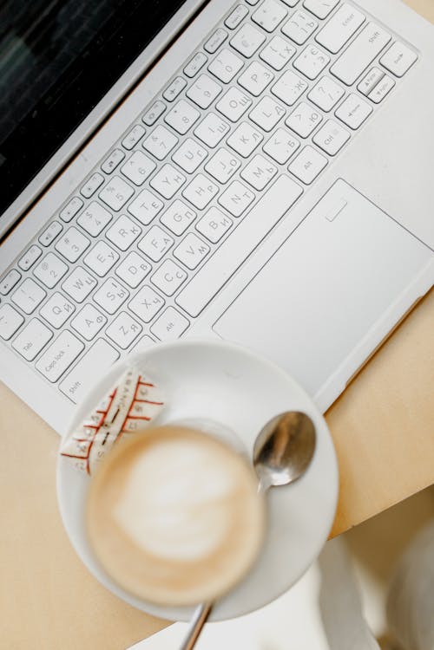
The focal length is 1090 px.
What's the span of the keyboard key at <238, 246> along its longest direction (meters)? Around 0.093 m.
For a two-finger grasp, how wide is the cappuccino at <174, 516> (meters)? Around 0.091 m.
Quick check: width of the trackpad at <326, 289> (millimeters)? Around 102 mm.
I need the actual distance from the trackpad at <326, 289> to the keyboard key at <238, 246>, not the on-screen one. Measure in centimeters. Around 5.4 cm.
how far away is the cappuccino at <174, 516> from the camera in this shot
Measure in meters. Around 0.546 m.
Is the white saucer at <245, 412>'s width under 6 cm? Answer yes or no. No.
